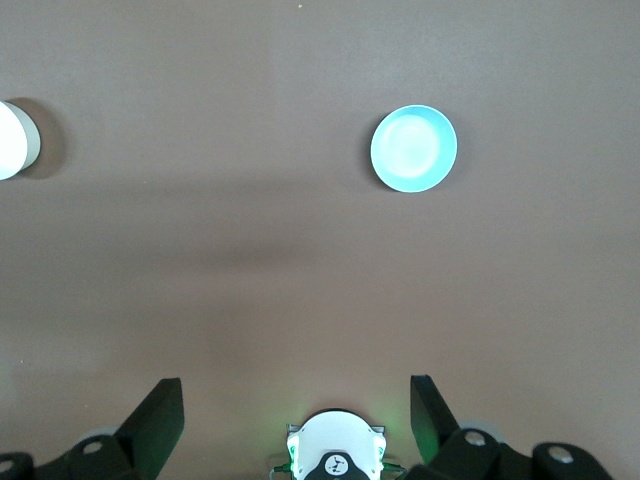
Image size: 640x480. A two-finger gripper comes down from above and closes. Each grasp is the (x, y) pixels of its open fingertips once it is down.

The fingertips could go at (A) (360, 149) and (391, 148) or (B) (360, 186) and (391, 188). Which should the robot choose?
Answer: A

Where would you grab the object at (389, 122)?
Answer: [[419, 127], [429, 101]]

